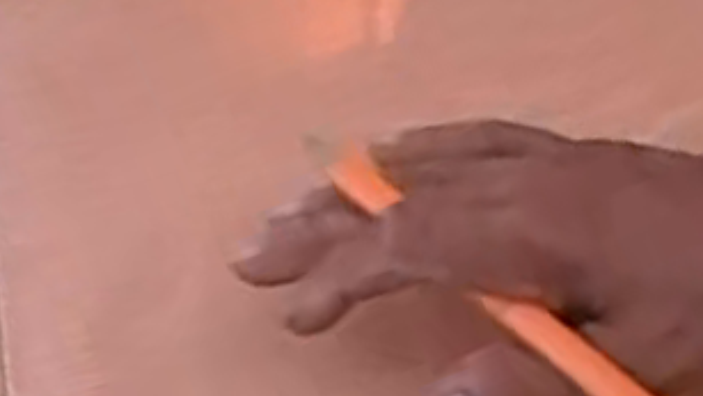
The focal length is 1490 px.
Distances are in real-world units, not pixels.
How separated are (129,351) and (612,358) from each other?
178 mm

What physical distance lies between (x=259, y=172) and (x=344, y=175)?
106 mm

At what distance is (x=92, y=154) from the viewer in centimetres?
54.1

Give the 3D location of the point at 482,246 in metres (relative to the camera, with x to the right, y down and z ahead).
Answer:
(0.036, 0.013, 0.411)

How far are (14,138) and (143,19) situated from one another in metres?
0.069

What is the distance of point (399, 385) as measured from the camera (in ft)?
1.693

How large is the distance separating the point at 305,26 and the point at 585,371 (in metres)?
0.215

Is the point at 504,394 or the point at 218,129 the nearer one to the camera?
the point at 504,394

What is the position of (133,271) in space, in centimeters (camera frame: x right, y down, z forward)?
(-7.5, 2.5, 52.5)

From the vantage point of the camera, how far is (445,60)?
574mm

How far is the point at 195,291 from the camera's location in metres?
0.525

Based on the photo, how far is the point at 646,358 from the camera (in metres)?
0.421

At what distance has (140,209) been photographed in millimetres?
535

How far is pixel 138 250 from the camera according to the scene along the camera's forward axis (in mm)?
528

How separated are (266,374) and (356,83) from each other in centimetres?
11.9

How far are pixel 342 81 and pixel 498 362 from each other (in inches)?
6.67

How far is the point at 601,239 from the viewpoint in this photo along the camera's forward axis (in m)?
0.413

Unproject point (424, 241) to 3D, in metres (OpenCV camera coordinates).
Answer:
(0.020, 0.012, 0.415)

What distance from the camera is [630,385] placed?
416mm
